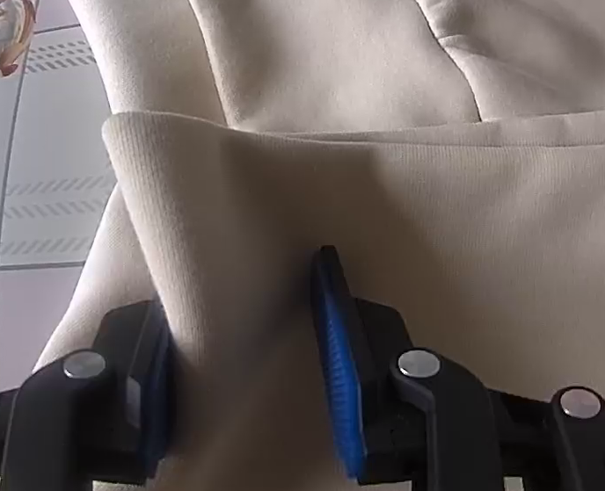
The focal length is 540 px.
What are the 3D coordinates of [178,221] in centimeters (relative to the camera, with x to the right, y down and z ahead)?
(-2.3, -0.4, 9.9)

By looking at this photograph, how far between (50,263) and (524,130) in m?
0.137

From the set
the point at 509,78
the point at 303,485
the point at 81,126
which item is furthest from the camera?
the point at 81,126

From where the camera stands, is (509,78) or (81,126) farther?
(81,126)

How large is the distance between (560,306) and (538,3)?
11.3 cm

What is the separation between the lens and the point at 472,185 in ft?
0.409

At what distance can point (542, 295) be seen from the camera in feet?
0.411

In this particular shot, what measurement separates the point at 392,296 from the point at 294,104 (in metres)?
0.061

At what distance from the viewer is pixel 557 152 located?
0.125 m

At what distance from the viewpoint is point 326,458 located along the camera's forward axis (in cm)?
11.6

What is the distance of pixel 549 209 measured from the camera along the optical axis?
0.125 metres

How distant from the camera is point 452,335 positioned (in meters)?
0.124

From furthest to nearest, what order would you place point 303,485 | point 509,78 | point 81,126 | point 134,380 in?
point 81,126 → point 509,78 → point 303,485 → point 134,380

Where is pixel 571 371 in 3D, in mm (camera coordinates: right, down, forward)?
(68, 35, 123)

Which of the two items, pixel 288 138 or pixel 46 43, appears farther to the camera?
pixel 46 43

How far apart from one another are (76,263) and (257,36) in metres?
0.087

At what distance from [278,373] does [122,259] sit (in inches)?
1.71

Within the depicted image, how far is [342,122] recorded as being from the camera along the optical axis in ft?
0.470

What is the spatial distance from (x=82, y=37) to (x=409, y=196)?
0.138 m

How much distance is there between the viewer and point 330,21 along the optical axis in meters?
0.152

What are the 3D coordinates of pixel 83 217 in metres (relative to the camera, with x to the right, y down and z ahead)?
(-0.065, -0.007, 0.152)

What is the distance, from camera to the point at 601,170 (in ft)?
0.409

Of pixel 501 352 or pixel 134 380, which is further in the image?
pixel 501 352
